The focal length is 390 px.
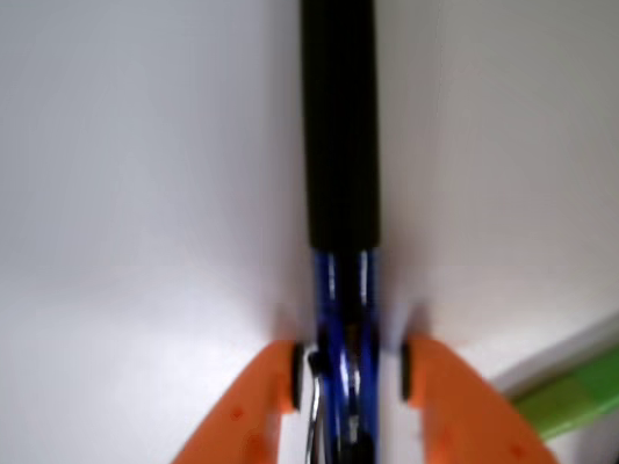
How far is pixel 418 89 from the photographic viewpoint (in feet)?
0.201

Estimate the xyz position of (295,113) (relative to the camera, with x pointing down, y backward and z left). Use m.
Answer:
(-0.018, -0.061, 0.002)

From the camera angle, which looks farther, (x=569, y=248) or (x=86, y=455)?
(x=86, y=455)

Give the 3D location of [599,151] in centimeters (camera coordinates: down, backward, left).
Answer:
(-1.3, -5.9, -4.5)

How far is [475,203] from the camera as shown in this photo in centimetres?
6.5

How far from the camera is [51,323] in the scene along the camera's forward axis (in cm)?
7.9

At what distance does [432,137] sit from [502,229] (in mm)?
20

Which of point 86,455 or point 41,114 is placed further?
point 86,455

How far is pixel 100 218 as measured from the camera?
0.233ft

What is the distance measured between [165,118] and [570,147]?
0.207 feet

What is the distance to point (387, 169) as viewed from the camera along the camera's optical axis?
6.6 centimetres

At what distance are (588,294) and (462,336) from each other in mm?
23

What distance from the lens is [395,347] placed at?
2.97 inches

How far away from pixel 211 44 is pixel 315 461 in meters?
0.079

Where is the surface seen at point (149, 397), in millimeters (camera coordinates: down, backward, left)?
(33, -81, 32)

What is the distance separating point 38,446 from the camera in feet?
0.295

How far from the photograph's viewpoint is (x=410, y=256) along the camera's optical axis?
7.0 cm

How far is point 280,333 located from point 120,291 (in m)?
0.030

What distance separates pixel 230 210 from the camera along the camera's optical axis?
0.067m
